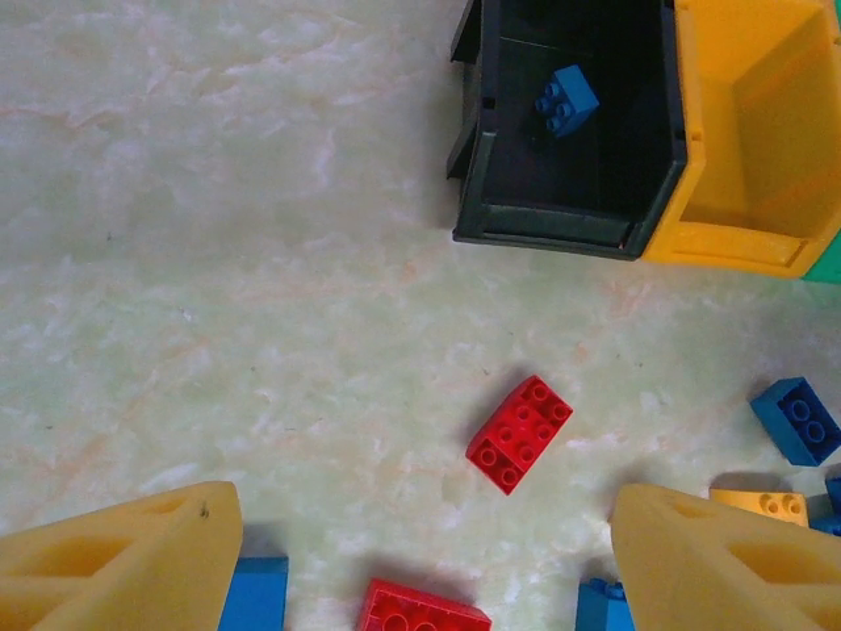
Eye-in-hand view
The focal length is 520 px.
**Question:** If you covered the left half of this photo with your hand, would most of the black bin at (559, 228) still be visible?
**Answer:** yes

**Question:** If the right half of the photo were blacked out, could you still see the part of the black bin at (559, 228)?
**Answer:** no

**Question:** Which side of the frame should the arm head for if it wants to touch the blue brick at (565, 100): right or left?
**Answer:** right

